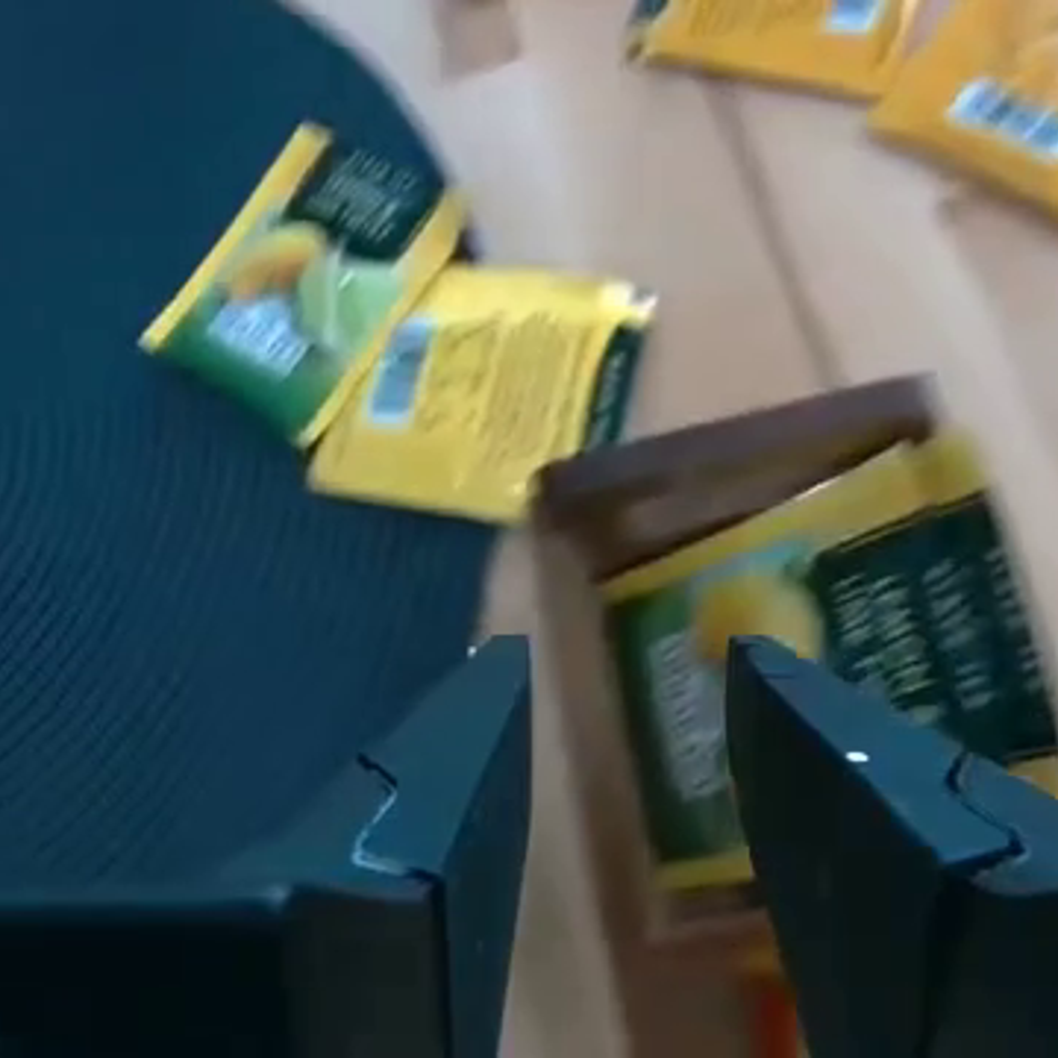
1. how wide would u say the small yellow paper tea sachet at (x=498, y=383) is
Round it. Use a full sentence.
Edge to edge, the small yellow paper tea sachet at (x=498, y=383) spans 6 cm.
2. In this picture, how far from the camera is the barcode at (x=988, y=113)? Round it. Use a full sentence.
The range from the camera to the barcode at (x=988, y=113) is 24 cm.
3. Report the depth value at the small yellow paper tea sachet at (x=498, y=383). Round it. Use a full sentence.
The z-distance from the camera to the small yellow paper tea sachet at (x=498, y=383) is 23 cm.
